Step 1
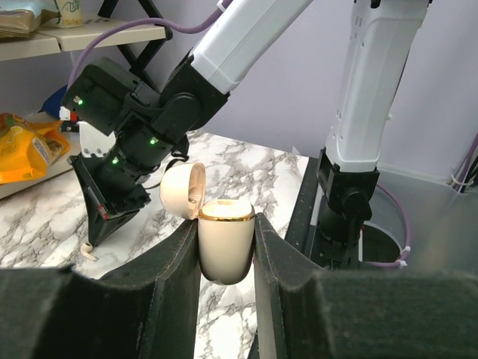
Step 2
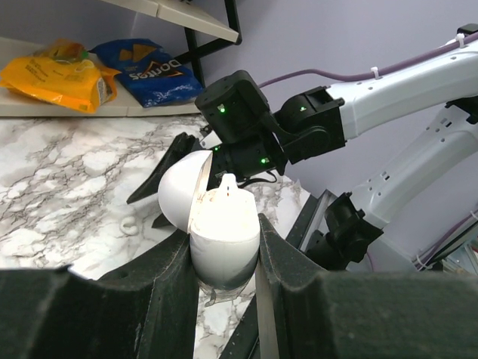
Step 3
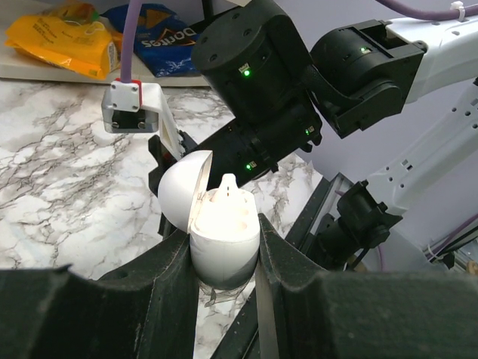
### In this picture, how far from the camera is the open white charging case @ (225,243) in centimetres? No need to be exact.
9

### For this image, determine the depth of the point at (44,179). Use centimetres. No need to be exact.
36

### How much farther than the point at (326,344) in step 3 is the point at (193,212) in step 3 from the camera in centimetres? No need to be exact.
7

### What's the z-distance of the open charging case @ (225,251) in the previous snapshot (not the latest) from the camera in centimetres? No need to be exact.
9

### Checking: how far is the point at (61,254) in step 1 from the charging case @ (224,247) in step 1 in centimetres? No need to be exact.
41

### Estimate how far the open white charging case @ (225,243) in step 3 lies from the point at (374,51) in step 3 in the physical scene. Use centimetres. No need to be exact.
21

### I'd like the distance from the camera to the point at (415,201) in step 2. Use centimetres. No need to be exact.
72

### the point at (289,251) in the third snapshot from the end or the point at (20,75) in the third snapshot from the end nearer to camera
point at (289,251) in the third snapshot from the end

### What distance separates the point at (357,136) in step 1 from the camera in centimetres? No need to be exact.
36

